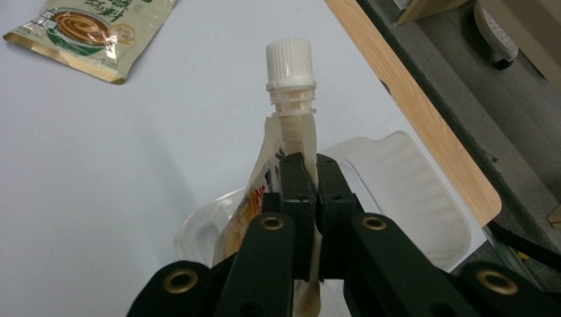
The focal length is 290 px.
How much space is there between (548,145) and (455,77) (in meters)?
0.567

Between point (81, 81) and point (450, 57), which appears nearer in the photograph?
point (81, 81)

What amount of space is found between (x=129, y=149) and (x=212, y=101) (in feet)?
0.351

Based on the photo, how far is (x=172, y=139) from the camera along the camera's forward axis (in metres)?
0.313

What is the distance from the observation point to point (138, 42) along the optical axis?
339 mm

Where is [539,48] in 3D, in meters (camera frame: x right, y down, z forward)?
(0.966, -0.411, 1.066)

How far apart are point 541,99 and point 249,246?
208.2 cm

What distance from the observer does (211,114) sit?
0.336 metres

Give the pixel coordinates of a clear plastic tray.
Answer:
(409, 192)

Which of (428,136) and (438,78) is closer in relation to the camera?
(428,136)

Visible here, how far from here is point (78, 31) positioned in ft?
1.031

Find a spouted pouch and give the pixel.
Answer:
(289, 124)

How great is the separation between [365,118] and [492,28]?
5.304 ft

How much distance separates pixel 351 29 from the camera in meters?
0.484

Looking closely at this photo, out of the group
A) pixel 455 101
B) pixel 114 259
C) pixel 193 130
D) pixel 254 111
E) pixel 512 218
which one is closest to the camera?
pixel 114 259

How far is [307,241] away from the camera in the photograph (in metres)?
0.081

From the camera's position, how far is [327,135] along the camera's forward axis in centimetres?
36.7

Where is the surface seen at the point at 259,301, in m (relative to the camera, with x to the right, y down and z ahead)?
(-0.003, 0.025, 0.049)

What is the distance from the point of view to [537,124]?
145.9 centimetres
